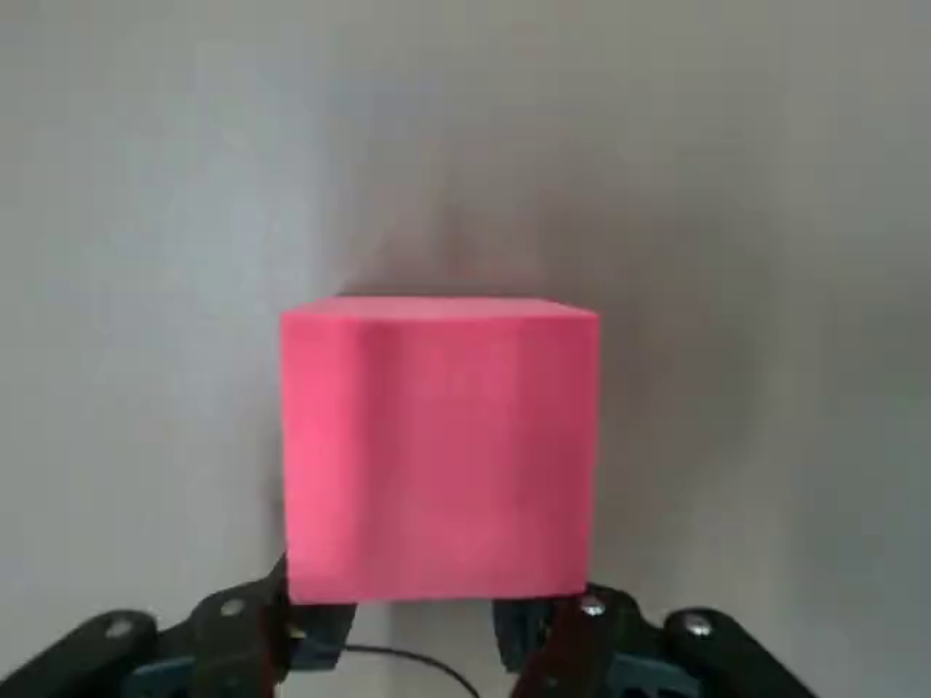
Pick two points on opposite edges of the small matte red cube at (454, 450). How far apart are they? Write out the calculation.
Real size: about 5.7 cm
Edges: (284, 450), (594, 450)
Apparent size = 594 - 284 = 310 px
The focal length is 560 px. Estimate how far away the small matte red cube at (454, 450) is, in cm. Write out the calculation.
Distance = focal length * real size / apparent size = 560 * 5.7 / 310 = 10.3 cm
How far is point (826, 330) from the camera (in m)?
0.177
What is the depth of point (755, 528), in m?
0.183
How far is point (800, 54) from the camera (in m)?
0.165
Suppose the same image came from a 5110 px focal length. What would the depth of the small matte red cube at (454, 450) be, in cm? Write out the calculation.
Distance = focal length * real size / apparent size = 5110 * 5.7 / 310 = 94.0 cm
